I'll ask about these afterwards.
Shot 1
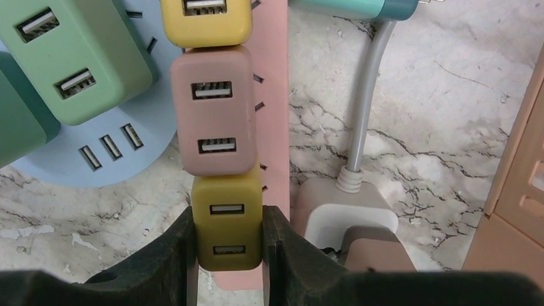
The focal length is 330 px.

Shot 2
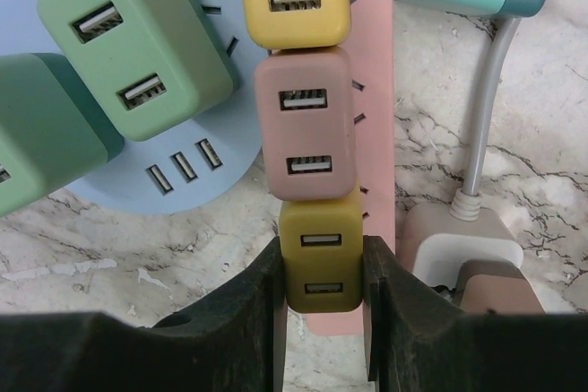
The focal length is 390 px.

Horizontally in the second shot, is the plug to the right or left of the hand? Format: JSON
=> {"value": "left"}
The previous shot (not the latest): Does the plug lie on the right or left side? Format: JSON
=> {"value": "left"}
